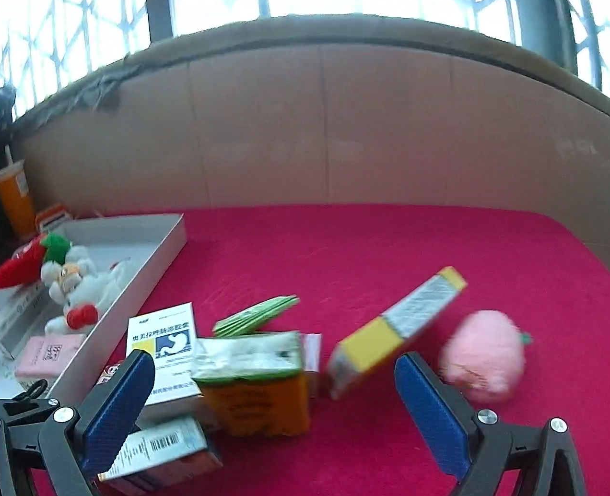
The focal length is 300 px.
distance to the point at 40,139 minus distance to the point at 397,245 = 56 mm
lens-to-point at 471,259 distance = 317 mm
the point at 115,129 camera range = 405 mm
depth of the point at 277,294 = 281 mm
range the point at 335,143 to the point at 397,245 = 172 mm
